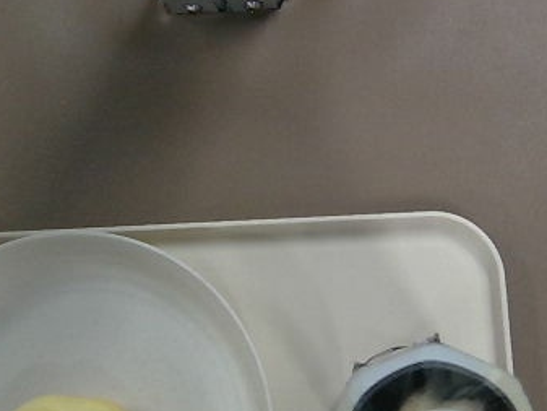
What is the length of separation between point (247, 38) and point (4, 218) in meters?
0.161

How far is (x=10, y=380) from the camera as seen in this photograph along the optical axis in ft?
1.282

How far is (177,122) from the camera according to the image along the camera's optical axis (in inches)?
16.13

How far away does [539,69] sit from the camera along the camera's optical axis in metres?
0.388

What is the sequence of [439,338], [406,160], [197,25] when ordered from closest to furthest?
[439,338]
[406,160]
[197,25]

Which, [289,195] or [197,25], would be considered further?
[197,25]

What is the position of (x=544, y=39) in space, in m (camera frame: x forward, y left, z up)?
(0.390, -0.146, 0.089)

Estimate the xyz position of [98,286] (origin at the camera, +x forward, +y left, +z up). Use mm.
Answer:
(389, 87, -41)

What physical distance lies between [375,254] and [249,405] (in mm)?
96

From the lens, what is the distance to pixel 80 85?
1.383 ft

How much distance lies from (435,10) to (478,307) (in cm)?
16.2

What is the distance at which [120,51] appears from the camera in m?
0.422

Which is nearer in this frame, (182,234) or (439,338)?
(439,338)

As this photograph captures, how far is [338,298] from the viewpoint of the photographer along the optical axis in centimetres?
37.8

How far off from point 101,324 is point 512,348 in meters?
0.205

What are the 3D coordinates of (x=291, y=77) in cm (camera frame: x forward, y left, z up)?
(40.6, -1.0, 7.0)

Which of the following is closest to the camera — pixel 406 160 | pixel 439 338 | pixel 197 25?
pixel 439 338

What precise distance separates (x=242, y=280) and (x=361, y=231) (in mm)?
65

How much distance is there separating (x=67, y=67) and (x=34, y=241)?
0.103 meters

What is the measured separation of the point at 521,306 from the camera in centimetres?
36.6

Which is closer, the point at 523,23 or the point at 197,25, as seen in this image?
the point at 523,23

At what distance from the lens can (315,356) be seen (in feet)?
1.226

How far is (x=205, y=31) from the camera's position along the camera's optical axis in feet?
1.371
